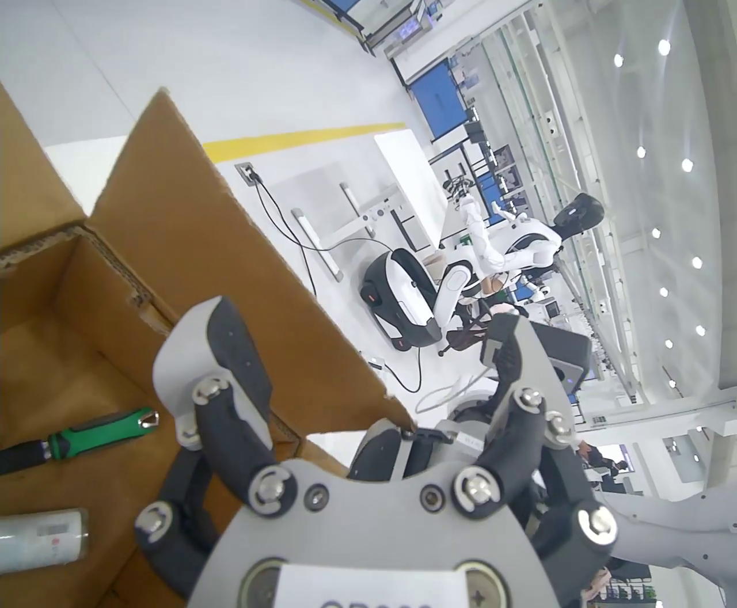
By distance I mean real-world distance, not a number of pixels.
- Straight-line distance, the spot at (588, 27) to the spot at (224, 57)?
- The segment joining the spot at (588, 27) and the spot at (224, 57) has a length of 6.2 m.
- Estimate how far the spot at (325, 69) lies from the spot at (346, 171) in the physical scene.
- Taking depth into account, the spot at (346, 171) and the spot at (325, 69) are 1.4 m apart.
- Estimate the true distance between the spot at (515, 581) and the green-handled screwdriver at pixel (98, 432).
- The Euclidean distance from the spot at (515, 581) to the green-handled screwdriver at pixel (98, 432) measures 0.3 m.
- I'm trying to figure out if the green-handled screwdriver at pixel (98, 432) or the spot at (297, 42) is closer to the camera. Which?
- Weighing the green-handled screwdriver at pixel (98, 432) against the spot at (297, 42) for camera distance, the nearer is the green-handled screwdriver at pixel (98, 432).
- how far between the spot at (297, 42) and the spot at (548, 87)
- The Euclidean distance from the spot at (297, 42) to the spot at (548, 87) measures 5.0 m.
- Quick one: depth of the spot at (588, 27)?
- In this image, the depth of the spot at (588, 27) is roughly 4.2 m.
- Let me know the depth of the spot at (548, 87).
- The distance between the lens and the spot at (548, 87) is 4.9 m.
